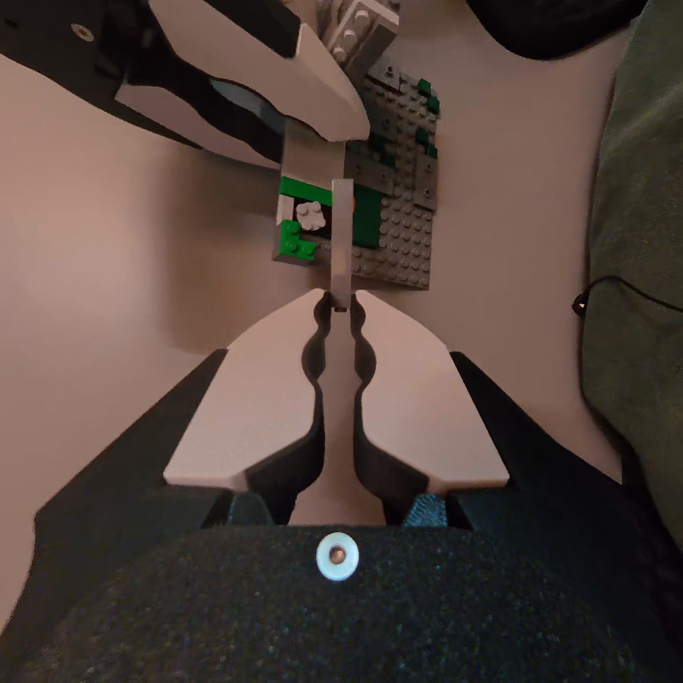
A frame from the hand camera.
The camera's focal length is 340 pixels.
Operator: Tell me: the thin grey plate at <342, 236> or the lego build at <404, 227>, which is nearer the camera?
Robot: The nearer one is the thin grey plate.
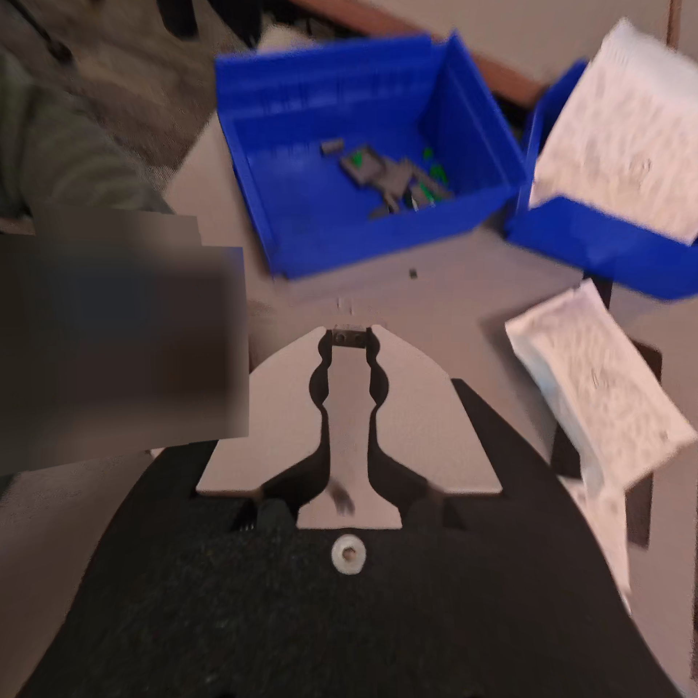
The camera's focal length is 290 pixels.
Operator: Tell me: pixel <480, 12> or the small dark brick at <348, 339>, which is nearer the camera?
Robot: The nearer one is the small dark brick at <348, 339>.
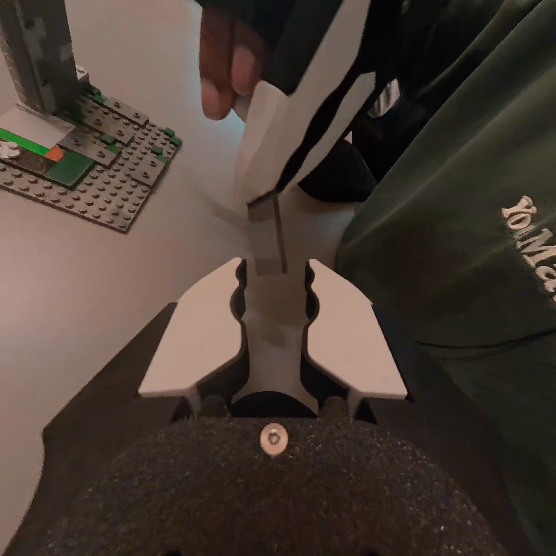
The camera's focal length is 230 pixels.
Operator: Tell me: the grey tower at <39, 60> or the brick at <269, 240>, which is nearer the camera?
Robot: The nearer one is the brick.
